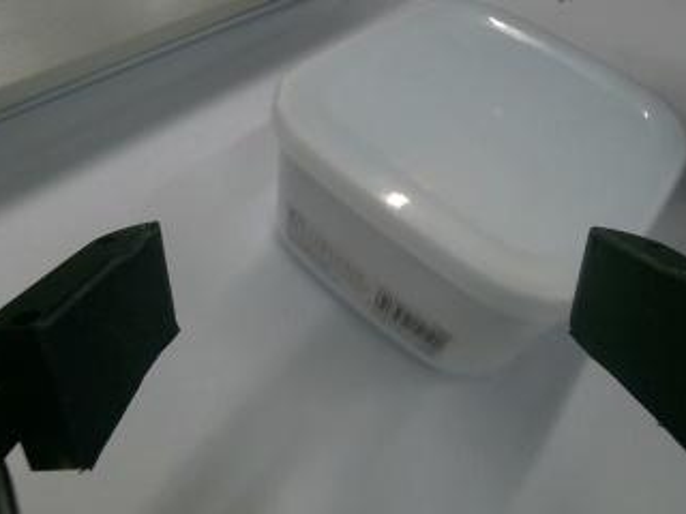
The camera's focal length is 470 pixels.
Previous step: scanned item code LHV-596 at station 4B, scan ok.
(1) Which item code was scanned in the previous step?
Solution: LHV-596
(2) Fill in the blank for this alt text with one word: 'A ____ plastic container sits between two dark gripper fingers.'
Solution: White
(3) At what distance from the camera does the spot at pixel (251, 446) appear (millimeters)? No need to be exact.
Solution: 141 mm
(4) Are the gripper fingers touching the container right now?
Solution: No, there's a gap between the fingers and the container.
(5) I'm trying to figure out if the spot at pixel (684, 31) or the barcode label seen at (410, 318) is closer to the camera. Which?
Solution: The barcode label seen at (410, 318)
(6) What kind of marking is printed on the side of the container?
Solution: black barcode stripes
